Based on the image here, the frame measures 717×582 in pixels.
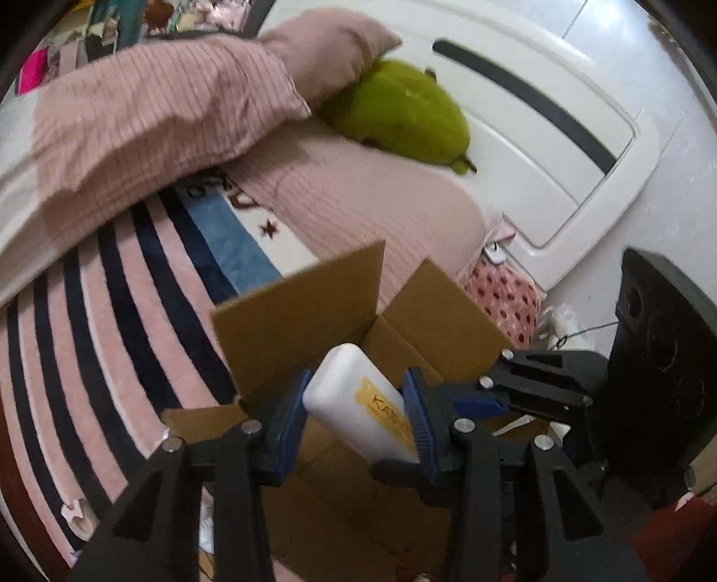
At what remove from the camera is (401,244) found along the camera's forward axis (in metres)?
0.357

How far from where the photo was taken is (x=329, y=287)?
17.8 centimetres

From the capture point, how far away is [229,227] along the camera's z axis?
379 millimetres

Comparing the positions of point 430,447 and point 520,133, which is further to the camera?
point 520,133

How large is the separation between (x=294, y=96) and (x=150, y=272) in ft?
1.046

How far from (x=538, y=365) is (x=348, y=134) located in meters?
0.562

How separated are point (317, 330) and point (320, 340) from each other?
13 millimetres

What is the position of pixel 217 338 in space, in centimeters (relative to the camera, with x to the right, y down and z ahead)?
(-7.1, 1.8, 12.7)

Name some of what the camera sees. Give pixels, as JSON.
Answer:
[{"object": "striped bed", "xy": [90, 339]}]

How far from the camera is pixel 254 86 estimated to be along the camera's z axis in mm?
289

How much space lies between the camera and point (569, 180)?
1.409 ft

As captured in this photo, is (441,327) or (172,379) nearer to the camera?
(441,327)

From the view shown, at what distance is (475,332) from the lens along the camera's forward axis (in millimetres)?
187

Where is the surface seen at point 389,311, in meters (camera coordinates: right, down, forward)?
(0.027, 0.007, 0.228)

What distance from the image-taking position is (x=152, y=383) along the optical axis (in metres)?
0.220

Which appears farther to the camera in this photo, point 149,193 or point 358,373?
point 149,193

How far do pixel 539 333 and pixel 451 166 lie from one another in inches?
18.12

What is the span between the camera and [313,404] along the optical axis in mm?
96
